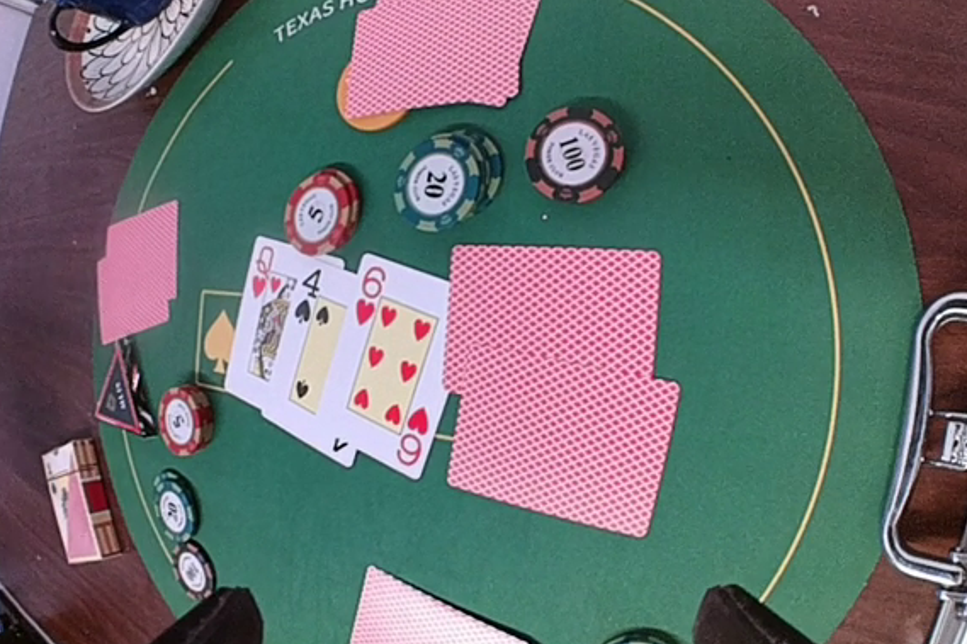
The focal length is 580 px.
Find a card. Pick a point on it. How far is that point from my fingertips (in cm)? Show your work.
Where the fingertips would meet: at (478, 631), depth ≈ 9.2 cm
Card: at (386, 393), depth ≈ 25.8 cm
Forward = object depth - fingertip depth = 25.8 - 9.2 = 16.6 cm
Right of the fingertips ≈ -3.9 cm
Down from the fingertips ≈ -2.2 cm
Total distance = √(forward² + right² + down²) = √(16.6² + (-3.9)² + (-2.2)²) = 17.2 cm
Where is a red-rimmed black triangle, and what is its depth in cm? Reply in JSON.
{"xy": [123, 401], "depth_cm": 33.1}
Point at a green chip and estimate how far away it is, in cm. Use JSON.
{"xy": [175, 503], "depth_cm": 31.2}
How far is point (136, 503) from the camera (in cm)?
34.1
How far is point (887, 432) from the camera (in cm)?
17.3
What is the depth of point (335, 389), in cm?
27.0
